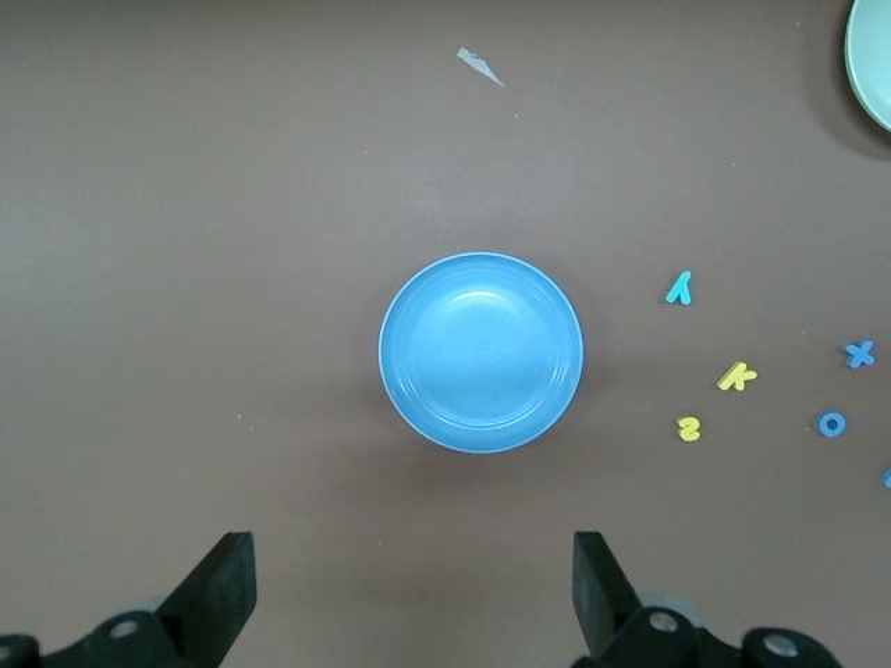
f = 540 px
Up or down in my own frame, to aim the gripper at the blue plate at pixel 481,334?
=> up
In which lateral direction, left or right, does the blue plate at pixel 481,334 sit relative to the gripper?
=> right
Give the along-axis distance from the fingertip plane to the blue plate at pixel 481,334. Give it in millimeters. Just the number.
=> 380
